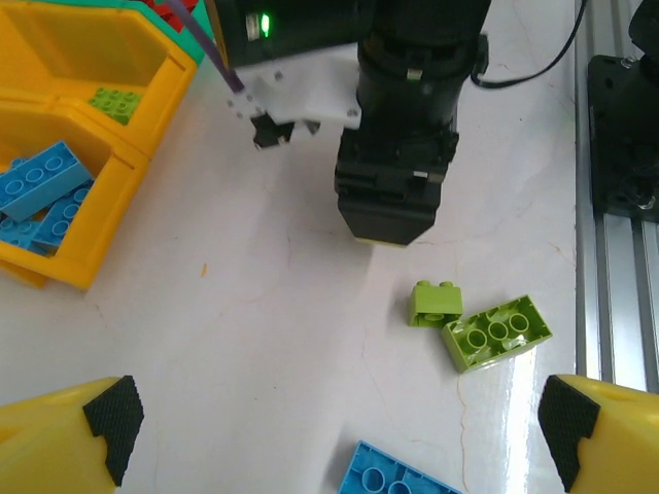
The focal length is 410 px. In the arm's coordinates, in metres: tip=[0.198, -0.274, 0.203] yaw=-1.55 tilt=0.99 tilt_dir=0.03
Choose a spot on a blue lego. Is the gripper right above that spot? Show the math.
Blue lego: pixel (374, 472)
Going straight down, the gripper lands at: (345, 453)
Offset right in the image: about 0.017 m
Offset up in the image: about -0.011 m
Image right, in the arm's axes = (cos(yaw), sin(yaw)) = (cos(-1.55), sin(-1.55)) = (0.021, -1.000)
Image up, in the arm's axes = (-sin(yaw), cos(yaw)) = (1.000, 0.021)
Move = offset right * image right + offset up * image up = 0.017 * (0.021, -1.000) + (-0.011) * (1.000, 0.021) = (-0.011, -0.017) m
Goal = tip + move = (0.198, -0.274) + (-0.011, -0.017) = (0.187, -0.291) m
Length of the move = sqrt((-0.011)^2 + (-0.017)^2) = 0.02025 m
Lined up (within 0.02 m)? 0.02025 >= 0.02, so no
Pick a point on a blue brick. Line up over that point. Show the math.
Blue brick: pixel (48, 175)
Going straight down, the gripper lands at: (345, 453)
Offset right in the image: about -0.225 m
Offset up in the image: about 0.193 m
Image right, in the arm's axes = (cos(yaw), sin(yaw)) = (cos(-1.55), sin(-1.55)) = (0.021, -1.000)
Image up, in the arm's axes = (-sin(yaw), cos(yaw)) = (1.000, 0.021)
Move = offset right * image right + offset up * image up = -0.225 * (0.021, -1.000) + 0.193 * (1.000, 0.021) = (0.188, 0.229) m
Goal = tip + move = (0.198, -0.274) + (0.188, 0.229) = (0.386, -0.045) m
Length of the move = sqrt(0.188^2 + 0.229^2) = 0.296 m
Lined up before the move (within 0.02 m)? 0.296 >= 0.02, so no
